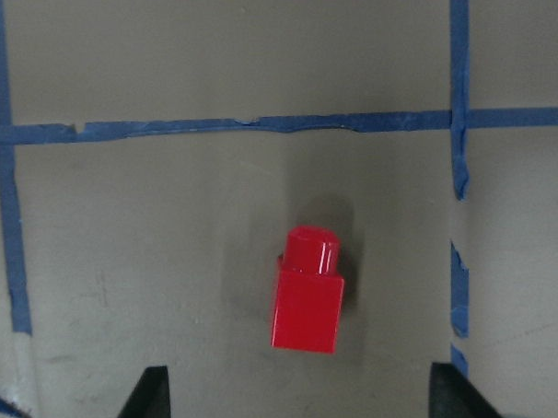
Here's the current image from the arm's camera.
1. how far ahead of the gripper tips is the red block along its axis
Use a full sentence.
Measured along the approach axis, the fingertips are short of the red block by 0.043m.
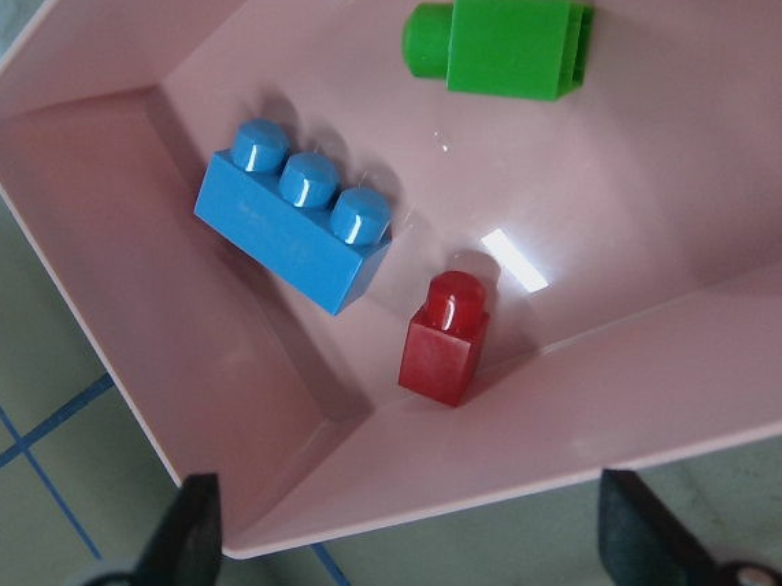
2. how far ahead of the gripper tips is the red block along its axis
Use a full sentence.
Measured along the approach axis, the fingertips are short of the red block by 0.135m.
